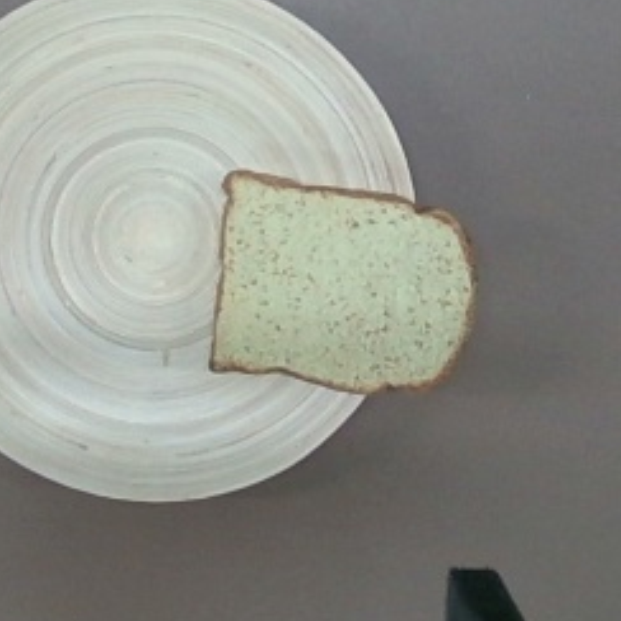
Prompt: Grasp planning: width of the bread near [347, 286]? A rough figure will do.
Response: Width-wise, the bread near [347, 286] comes in at 14 centimetres.

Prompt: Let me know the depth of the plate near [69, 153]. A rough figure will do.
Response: The camera sees the plate near [69, 153] at a depth of 57 centimetres.

